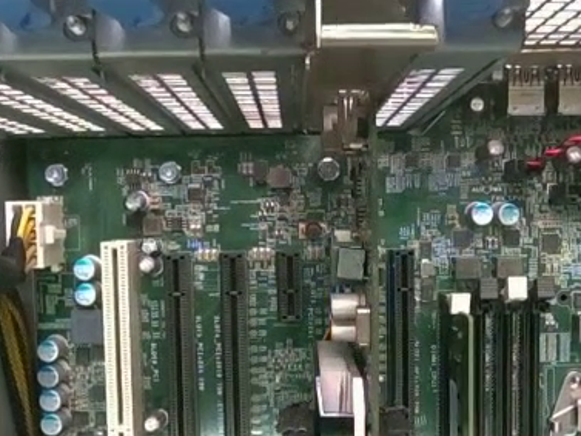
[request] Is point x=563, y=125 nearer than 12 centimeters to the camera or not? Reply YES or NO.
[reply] NO
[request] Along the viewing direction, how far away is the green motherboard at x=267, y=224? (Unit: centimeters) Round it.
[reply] 23
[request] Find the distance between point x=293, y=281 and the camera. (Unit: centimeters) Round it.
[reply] 22
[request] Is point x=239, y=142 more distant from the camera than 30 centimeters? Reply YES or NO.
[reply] NO
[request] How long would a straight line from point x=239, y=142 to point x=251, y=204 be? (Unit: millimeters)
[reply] 23
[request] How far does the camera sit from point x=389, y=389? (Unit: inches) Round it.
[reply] 9
